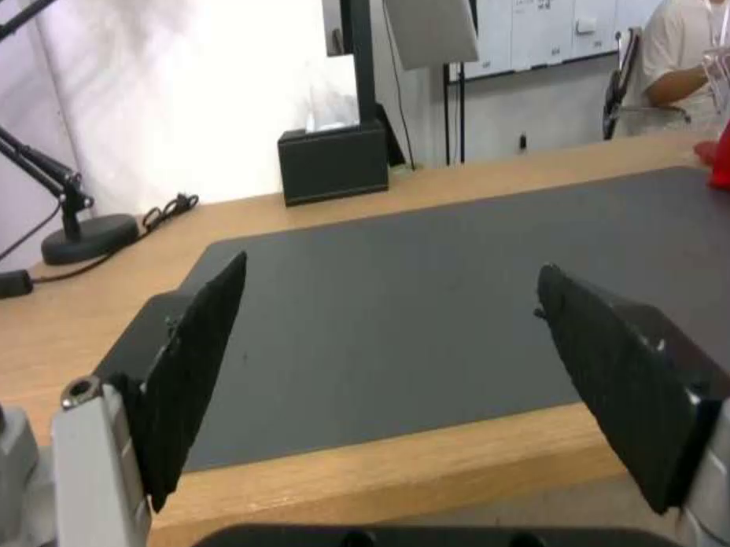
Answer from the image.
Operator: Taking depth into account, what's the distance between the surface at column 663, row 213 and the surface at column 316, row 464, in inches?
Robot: They're about 19.7 in apart.
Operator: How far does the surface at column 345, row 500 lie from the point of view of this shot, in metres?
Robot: Close to 0.233 m.
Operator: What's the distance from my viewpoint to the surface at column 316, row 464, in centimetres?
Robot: It's 25.0 cm away.
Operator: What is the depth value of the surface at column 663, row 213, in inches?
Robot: 19.2 in or so.
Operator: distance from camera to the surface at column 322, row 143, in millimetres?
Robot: Roughly 698 mm.
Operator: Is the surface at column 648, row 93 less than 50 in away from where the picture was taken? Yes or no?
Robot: No.
